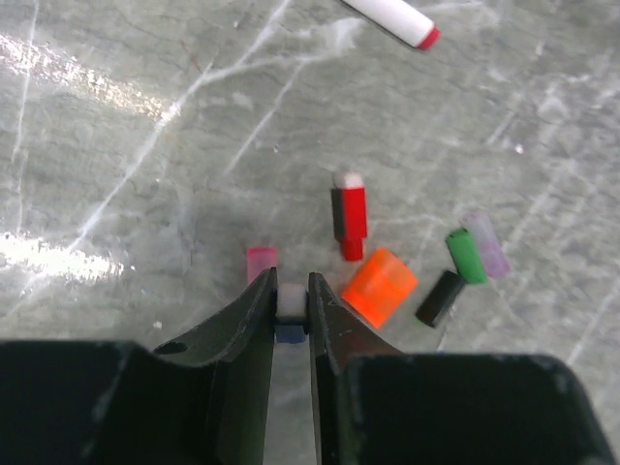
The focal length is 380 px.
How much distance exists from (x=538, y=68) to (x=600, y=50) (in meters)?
0.052

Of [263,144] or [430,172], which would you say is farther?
[430,172]

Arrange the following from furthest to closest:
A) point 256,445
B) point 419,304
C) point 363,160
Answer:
point 419,304 > point 363,160 > point 256,445

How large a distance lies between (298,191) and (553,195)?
16.5cm

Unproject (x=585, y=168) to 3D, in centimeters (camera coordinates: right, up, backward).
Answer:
(17.4, 4.2, -23.6)

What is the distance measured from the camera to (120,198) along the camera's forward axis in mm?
144

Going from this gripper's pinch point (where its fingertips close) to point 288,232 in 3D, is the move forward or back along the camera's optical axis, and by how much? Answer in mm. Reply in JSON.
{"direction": "forward", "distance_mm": 21}

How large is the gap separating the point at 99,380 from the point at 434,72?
197mm

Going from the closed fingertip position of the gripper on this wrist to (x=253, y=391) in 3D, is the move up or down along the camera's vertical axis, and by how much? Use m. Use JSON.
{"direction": "down", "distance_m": 0.018}

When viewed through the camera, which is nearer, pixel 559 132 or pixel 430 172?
pixel 430 172

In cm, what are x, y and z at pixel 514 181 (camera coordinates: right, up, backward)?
(11.8, 3.1, -21.6)

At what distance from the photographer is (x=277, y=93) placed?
0.160 m

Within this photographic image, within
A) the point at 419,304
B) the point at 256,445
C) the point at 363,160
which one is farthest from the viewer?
the point at 419,304

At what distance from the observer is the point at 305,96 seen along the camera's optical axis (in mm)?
165

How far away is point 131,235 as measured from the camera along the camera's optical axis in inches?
5.80

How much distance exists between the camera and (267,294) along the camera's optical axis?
117mm

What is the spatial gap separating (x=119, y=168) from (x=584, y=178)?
0.264m

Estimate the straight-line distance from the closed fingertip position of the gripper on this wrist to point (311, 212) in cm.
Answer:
3.7

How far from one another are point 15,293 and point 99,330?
0.032 metres

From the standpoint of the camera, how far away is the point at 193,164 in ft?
0.498

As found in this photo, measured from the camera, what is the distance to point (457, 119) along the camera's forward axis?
19.5cm

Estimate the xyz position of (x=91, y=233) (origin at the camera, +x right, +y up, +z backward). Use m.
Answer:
(-0.082, 0.000, -0.142)

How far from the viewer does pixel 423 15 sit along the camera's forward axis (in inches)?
6.59

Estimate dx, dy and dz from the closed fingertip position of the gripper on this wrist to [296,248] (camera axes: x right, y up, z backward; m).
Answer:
(0.001, 0.012, -0.024)

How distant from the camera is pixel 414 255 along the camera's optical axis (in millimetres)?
197

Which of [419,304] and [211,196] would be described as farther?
[419,304]

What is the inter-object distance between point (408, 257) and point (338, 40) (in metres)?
0.109
